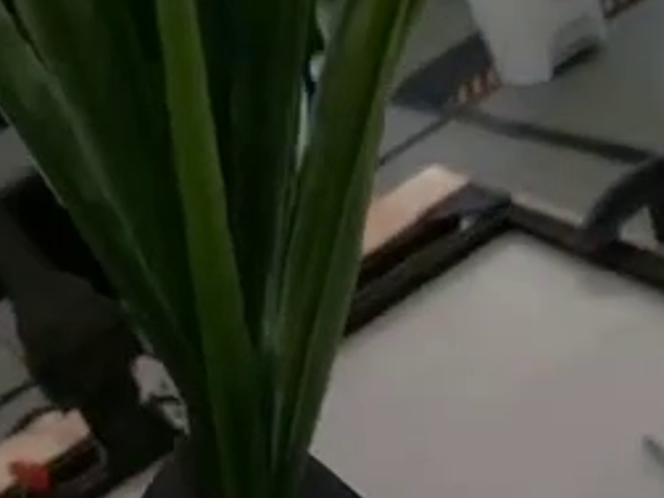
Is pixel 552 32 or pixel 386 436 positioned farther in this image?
pixel 552 32

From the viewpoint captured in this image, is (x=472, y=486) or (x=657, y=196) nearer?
(x=472, y=486)

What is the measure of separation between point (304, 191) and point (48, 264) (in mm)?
589

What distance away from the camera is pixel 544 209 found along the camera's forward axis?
2.458 feet

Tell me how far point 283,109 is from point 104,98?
0.017m

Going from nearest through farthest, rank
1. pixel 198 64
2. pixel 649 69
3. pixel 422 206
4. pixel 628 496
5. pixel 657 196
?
pixel 198 64, pixel 628 496, pixel 657 196, pixel 422 206, pixel 649 69

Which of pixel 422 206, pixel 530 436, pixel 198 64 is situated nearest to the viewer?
pixel 198 64

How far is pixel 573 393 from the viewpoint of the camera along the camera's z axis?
1.890 ft

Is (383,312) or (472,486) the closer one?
(472,486)

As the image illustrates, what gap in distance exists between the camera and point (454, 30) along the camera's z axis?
380.9cm

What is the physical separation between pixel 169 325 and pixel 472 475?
490 millimetres

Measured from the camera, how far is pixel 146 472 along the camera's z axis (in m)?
0.669

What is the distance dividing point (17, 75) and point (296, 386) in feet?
0.138

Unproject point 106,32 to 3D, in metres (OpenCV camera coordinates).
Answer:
(-0.021, -0.020, 0.080)

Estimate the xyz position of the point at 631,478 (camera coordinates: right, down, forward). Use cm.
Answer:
(16.2, 12.8, 50.5)

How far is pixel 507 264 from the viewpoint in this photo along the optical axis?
72.3 centimetres

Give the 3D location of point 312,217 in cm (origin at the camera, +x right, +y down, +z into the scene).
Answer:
(-0.2, -0.3, 8.7)

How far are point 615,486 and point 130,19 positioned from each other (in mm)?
481

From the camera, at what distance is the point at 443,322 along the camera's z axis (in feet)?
2.263

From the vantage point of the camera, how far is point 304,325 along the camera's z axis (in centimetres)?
8.8

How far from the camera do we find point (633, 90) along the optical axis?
2772mm

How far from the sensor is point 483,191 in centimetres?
80.5

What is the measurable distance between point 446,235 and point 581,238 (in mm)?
121
